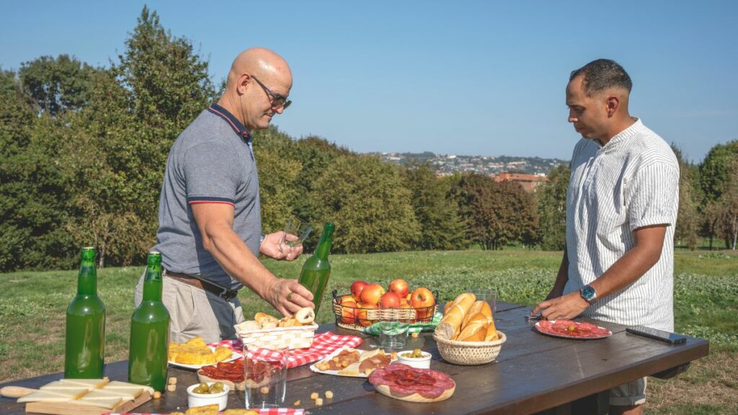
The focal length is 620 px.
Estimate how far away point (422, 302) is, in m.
3.75
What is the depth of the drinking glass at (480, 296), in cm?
380.5
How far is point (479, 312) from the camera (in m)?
3.19
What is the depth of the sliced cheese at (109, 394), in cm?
219.9
